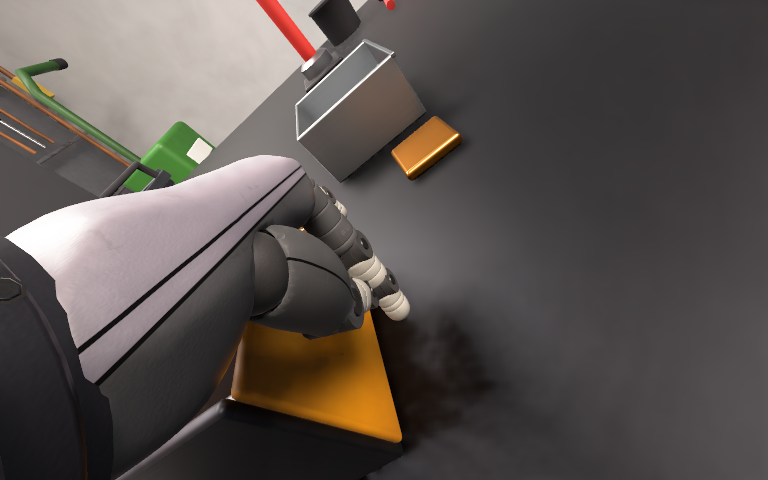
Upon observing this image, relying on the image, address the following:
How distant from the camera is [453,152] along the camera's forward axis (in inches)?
12.47

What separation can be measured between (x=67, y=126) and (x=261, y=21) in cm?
198.4

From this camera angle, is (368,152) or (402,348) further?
(368,152)

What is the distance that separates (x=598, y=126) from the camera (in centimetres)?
22.7

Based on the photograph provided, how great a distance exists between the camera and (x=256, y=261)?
0.235 feet

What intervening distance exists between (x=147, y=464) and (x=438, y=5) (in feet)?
2.722

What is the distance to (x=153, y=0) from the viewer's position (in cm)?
265.0

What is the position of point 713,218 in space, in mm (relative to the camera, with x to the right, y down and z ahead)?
(168, -11, 153)

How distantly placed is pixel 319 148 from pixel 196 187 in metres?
0.345

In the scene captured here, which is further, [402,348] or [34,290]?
[402,348]

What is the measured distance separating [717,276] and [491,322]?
10.6cm

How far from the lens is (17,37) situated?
101.94 inches

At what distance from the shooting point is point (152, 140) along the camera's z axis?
10.789 feet

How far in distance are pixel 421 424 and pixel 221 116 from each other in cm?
389.7

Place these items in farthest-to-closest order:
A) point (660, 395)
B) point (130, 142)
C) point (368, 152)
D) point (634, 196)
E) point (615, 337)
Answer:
point (130, 142), point (368, 152), point (634, 196), point (615, 337), point (660, 395)

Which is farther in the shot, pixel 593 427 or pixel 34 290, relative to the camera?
pixel 593 427

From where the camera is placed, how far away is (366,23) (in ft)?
3.425

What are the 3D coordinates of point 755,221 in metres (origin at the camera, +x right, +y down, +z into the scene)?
(0.176, -0.009, 0.143)

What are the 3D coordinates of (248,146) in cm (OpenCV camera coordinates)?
(-46.8, -32.3, 104.1)

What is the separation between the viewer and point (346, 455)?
15.3 cm

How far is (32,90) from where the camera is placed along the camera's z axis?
189.3cm

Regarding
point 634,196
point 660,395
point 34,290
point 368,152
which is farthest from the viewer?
point 368,152

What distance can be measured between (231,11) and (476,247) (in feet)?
12.047
